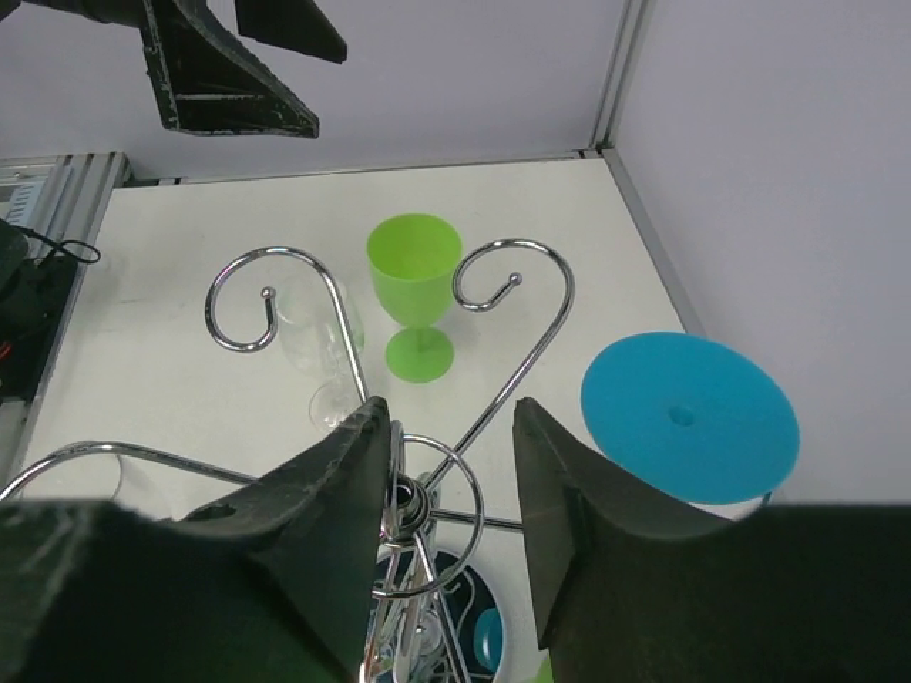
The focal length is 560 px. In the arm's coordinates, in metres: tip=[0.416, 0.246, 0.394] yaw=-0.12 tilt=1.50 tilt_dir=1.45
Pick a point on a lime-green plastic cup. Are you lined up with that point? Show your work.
Lime-green plastic cup: pixel (413, 248)
Where the gripper would land if it went straight down: (435, 632)
Offset right in the picture ≈ -0.030 m
Offset up in the picture ≈ 0.310 m
Picture right, in the arm's axes = (cos(yaw), sin(yaw)) = (cos(-0.12), sin(-0.12)) = (0.993, -0.120)
Picture up, in the arm's axes = (-sin(yaw), cos(yaw)) = (0.120, 0.993)
Move = offset right × picture right + offset up × picture up = -0.030 × (0.993, -0.120) + 0.310 × (0.120, 0.993) = (0.007, 0.311) m
Target = tip + move = (0.416, 0.246) + (0.007, 0.311) = (0.423, 0.557) m
Length of the move = √(0.007² + 0.311²) = 0.311 m
Lined up (within 0.02 m)? 0.311 ≥ 0.02, so no
